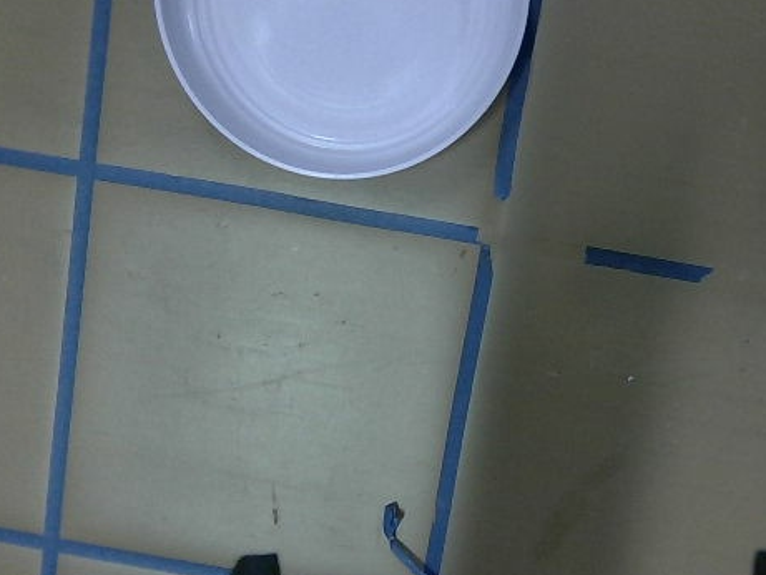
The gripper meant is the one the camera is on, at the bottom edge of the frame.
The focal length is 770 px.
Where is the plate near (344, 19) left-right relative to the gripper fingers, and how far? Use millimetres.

Left: 78 millimetres

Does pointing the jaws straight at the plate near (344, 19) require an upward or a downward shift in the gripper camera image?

Up

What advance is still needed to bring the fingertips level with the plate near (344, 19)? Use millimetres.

287 millimetres

